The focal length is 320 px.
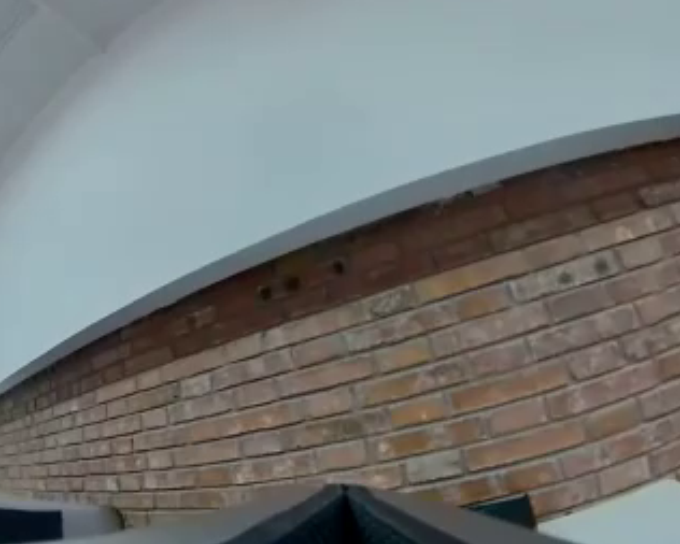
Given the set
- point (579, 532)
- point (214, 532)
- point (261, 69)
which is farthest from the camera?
point (261, 69)

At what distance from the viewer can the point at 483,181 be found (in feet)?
2.082

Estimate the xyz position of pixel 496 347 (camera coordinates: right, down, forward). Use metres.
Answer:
(0.307, 0.141, 0.588)

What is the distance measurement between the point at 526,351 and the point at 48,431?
1.716 m

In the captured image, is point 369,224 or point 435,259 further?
point 369,224

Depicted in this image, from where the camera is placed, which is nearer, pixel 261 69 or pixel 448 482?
pixel 448 482

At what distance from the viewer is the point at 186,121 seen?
0.909 metres

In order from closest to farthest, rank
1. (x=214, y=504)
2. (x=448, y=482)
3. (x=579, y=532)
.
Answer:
1. (x=579, y=532)
2. (x=448, y=482)
3. (x=214, y=504)

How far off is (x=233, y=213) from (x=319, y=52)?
0.498 m

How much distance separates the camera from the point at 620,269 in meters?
0.552

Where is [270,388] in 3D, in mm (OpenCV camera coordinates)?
(-165, 268, 714)

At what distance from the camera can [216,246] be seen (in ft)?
2.327

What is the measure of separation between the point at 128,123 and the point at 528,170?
4.175 feet

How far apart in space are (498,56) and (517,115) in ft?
0.600

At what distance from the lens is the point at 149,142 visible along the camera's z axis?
0.948 metres

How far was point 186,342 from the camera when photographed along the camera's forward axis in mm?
838

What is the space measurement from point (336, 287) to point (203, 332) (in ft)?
1.285

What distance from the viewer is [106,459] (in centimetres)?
82.9

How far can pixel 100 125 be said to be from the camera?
1.153 m

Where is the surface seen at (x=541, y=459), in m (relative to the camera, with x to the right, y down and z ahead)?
(0.385, 0.341, 0.489)

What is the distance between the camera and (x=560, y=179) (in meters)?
0.650

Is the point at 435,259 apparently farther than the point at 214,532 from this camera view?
Yes

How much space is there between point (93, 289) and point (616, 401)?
52.62 inches
